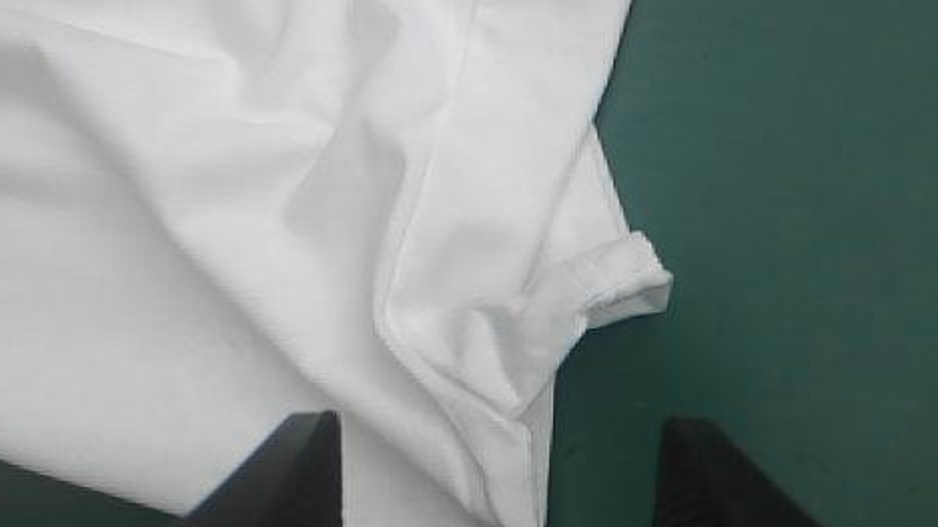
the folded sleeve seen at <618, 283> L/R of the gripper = right
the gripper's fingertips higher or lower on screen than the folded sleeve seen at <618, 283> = lower
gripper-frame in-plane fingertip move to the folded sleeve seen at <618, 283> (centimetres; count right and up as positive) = 3.9, -5.1
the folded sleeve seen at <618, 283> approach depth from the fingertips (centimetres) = 17.5
